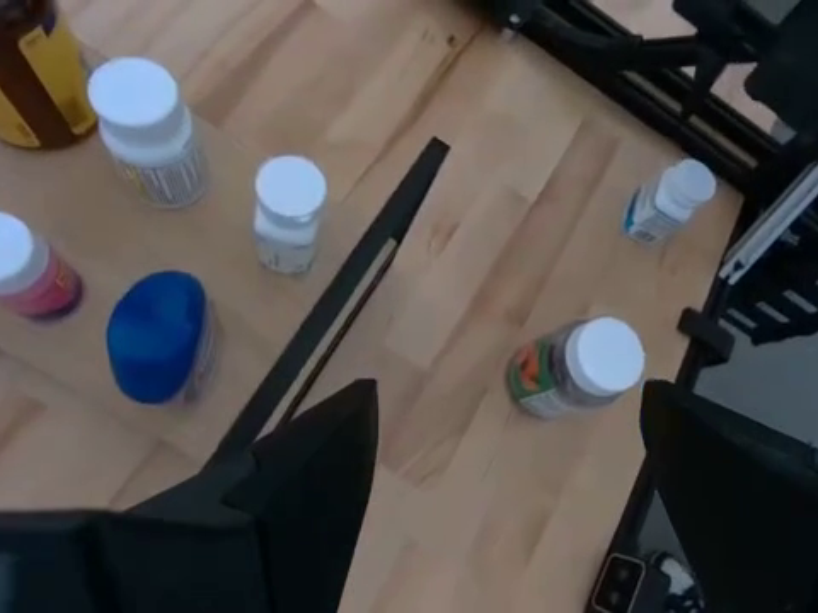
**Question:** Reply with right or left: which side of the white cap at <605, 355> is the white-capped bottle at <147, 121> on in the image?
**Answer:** left

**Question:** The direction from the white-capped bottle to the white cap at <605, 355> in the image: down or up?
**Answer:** down

